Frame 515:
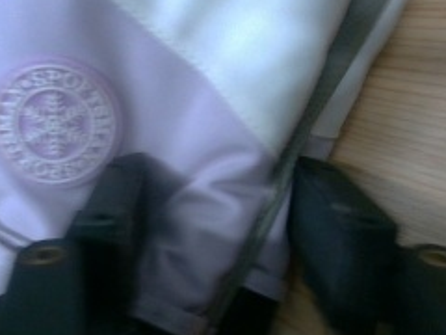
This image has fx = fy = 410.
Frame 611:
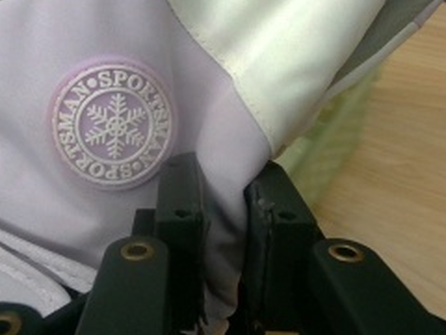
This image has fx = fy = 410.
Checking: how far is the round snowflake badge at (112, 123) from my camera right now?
It's roughly 91 mm from the lens.
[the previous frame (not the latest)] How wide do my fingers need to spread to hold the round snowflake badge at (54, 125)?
I'd put it at 30 mm.
